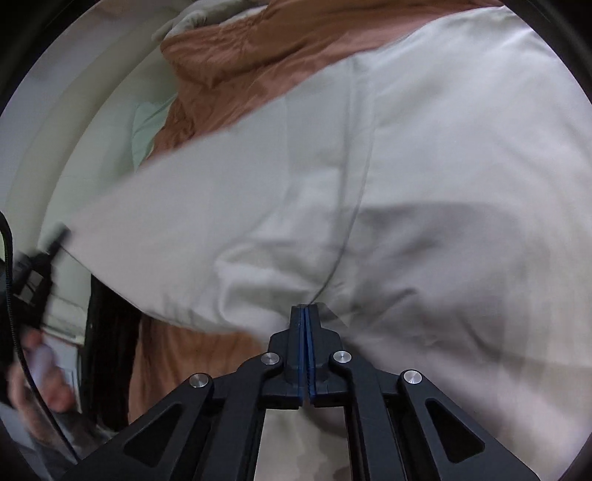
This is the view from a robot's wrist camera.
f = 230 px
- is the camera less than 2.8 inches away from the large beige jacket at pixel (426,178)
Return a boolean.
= False
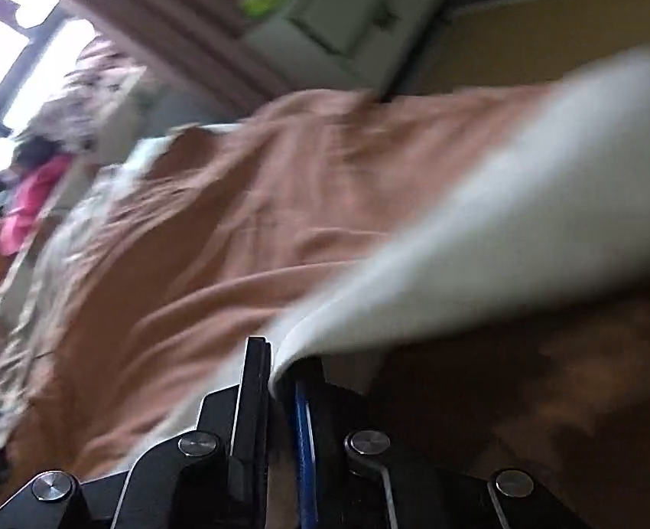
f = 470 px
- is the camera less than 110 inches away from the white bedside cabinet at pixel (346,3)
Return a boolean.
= True
